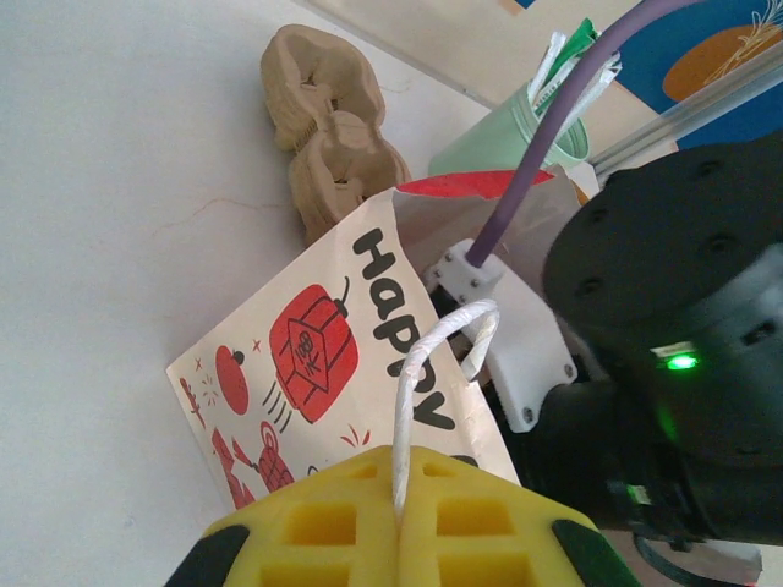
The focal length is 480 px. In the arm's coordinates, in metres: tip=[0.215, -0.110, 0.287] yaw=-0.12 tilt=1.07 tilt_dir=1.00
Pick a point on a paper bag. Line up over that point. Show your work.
Paper bag: pixel (349, 321)
Going straight down, the gripper lands at: (123, 514)
Error right in the image ≈ 0.028 m
Error up in the image ≈ 0.062 m
Image right, in the arm's axes = (cos(yaw), sin(yaw)) = (cos(-0.12), sin(-0.12)) = (0.993, -0.120)
Image up, in the arm's axes = (-sin(yaw), cos(yaw)) = (0.120, 0.993)
Move = error right × image right + error up × image up = 0.028 × (0.993, -0.120) + 0.062 × (0.120, 0.993) = (0.035, 0.058) m
Goal = tip + move = (0.215, -0.110) + (0.035, 0.058) = (0.250, -0.052) m
Distance to move = √(0.035² + 0.058²) = 0.068 m
Lined up to begin with (within 0.02 m)? 0.068 ≥ 0.02, so no
